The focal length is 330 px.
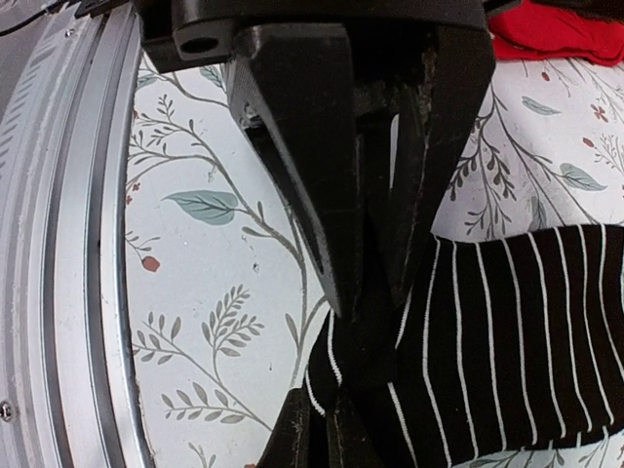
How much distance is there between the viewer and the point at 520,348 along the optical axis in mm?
95

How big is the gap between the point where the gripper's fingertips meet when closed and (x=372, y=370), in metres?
0.02

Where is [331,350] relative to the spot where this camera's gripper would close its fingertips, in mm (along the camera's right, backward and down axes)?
(4, -3, -16)

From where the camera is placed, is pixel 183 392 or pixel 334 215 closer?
pixel 334 215

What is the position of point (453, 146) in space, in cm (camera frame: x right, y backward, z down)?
(3.3, -7.1, -2.0)

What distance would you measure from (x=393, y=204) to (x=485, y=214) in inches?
2.35

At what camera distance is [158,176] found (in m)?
0.14

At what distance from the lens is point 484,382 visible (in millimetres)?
93

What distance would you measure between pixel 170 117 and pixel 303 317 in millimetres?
115

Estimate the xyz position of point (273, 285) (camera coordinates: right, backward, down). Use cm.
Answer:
(-1.4, -11.5, 1.9)

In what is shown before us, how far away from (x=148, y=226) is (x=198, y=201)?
2.4 cm

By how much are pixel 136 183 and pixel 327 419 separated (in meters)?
0.12

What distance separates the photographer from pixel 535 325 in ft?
0.32

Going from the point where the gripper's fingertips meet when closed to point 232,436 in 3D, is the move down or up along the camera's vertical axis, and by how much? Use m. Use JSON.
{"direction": "down", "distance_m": 0.017}

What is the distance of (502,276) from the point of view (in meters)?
0.11

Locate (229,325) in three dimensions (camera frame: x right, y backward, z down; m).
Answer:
(-0.029, -0.111, 0.033)

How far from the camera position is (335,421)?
74 millimetres

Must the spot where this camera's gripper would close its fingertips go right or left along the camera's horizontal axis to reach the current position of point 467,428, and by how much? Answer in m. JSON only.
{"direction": "right", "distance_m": 0.049}

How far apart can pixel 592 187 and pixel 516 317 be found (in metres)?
0.09

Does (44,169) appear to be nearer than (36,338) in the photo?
No

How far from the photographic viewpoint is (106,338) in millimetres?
109

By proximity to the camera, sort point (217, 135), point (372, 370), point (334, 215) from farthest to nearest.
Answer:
1. point (217, 135)
2. point (372, 370)
3. point (334, 215)

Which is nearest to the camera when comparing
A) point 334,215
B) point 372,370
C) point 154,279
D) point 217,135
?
point 334,215

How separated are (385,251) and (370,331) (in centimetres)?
2.4

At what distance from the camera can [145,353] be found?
107 millimetres

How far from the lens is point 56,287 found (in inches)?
4.63

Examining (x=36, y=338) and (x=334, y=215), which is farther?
(x=36, y=338)
